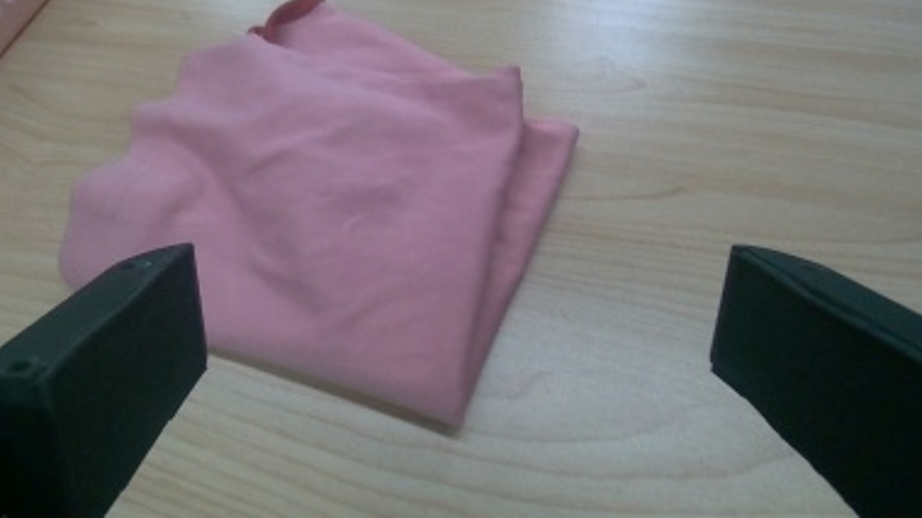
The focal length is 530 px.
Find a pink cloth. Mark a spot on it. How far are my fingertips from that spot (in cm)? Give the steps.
Where the fingertips would meet: at (454, 256), depth ~ 11.2 cm
Pink cloth: at (346, 166), depth ~ 22.5 cm
Ahead = object depth - fingertip depth = 22.5 - 11.2 = 11.3 cm
Right of the fingertips ~ -3.7 cm
Down from the fingertips ~ -3.2 cm
Total distance = sqrt(ahead**2 + right**2 + down**2) = sqrt(11.3**2 + (-3.7)**2 + (-3.2)**2) = 12.3 cm
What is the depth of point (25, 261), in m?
0.250
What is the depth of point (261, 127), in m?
0.233
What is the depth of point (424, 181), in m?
0.226
